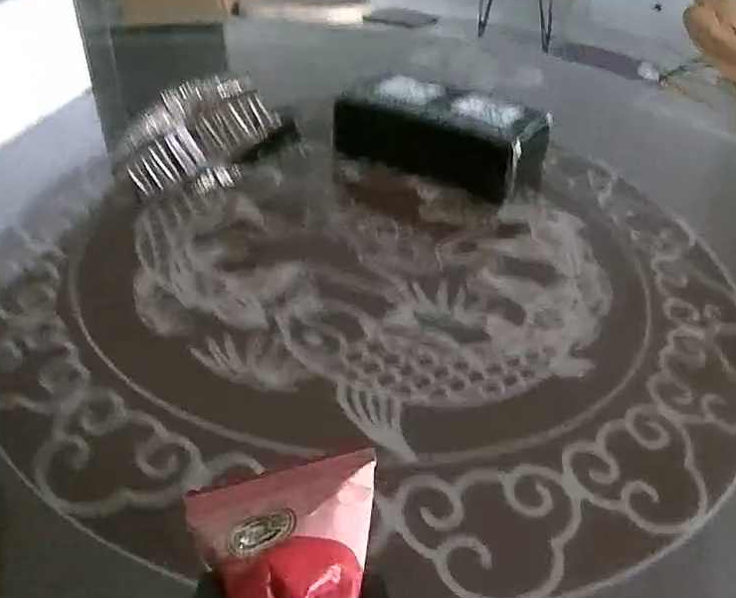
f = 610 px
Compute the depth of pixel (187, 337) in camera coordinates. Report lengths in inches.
About 8.4 inches

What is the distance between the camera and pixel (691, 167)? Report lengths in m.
About 0.355 meters

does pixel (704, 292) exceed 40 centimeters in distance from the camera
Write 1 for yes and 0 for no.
0

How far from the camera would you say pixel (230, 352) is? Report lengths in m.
About 0.207 meters

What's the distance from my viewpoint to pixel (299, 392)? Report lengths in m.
About 0.193 meters

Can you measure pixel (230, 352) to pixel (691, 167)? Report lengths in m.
About 0.316 meters

